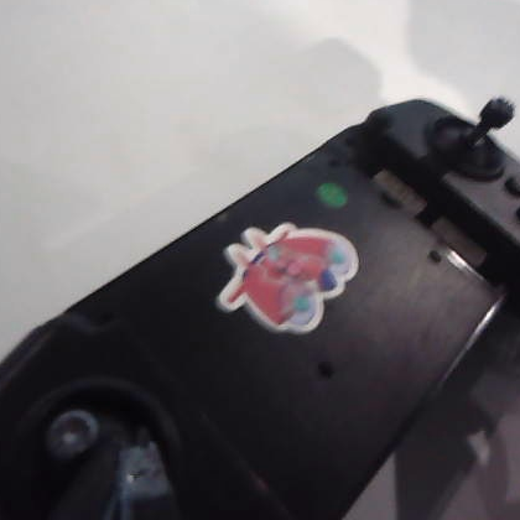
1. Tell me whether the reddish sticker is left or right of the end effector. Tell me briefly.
Right!
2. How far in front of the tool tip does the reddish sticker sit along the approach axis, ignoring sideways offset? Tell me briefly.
Around 7.6 centimetres to go.
